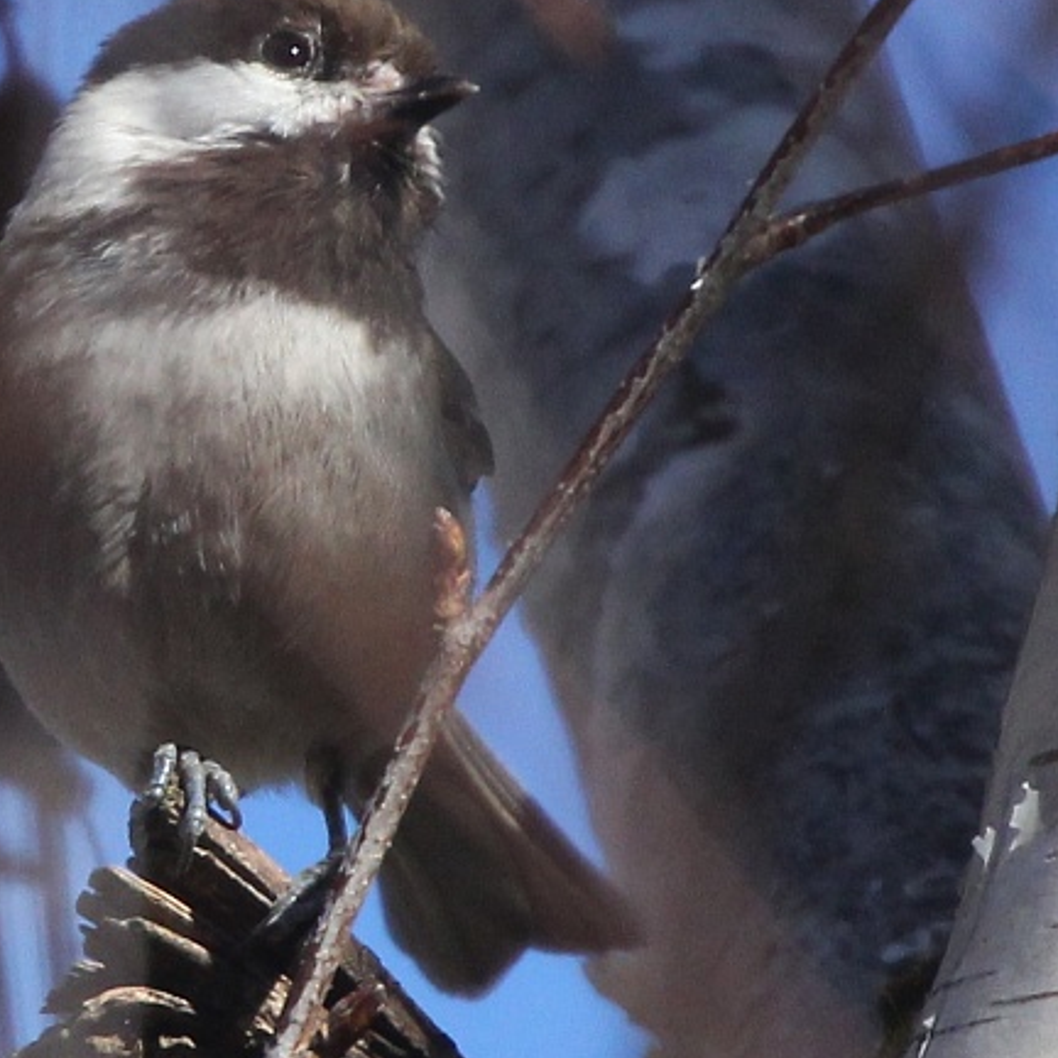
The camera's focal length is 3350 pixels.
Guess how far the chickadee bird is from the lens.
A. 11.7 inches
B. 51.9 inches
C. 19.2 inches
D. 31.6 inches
A.
